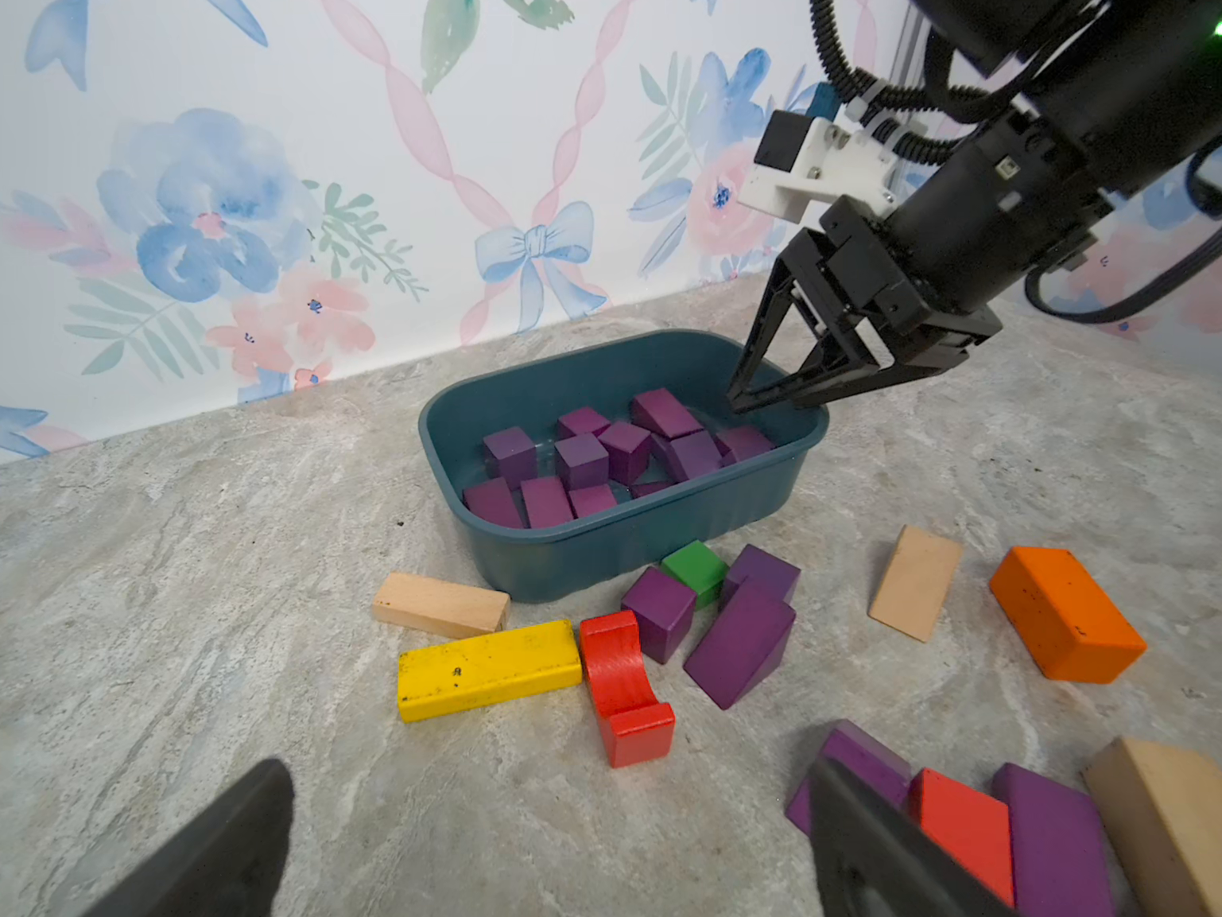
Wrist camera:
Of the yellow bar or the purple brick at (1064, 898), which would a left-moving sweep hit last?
the yellow bar
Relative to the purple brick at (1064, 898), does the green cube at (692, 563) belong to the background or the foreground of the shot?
the background
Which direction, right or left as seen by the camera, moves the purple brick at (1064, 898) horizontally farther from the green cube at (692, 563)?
right
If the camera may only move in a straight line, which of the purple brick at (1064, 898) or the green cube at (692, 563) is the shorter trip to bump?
the purple brick
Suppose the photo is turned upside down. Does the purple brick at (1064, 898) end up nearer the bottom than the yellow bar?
no
